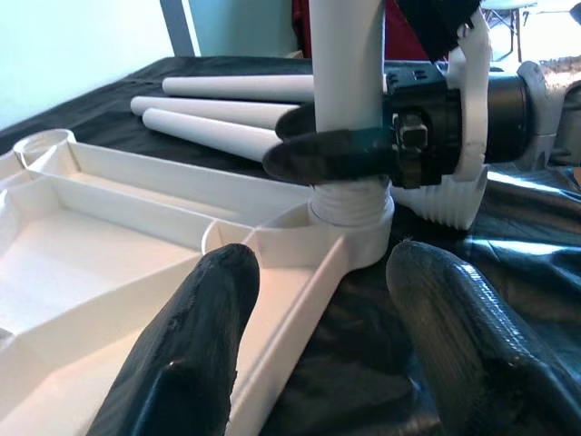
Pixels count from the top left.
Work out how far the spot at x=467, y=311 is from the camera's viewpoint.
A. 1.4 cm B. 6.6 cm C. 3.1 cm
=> B
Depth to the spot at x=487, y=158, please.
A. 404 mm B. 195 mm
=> B
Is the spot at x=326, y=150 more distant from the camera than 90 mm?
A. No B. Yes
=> B
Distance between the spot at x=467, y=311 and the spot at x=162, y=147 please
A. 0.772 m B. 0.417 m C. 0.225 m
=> B
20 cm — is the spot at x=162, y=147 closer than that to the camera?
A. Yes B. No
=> B
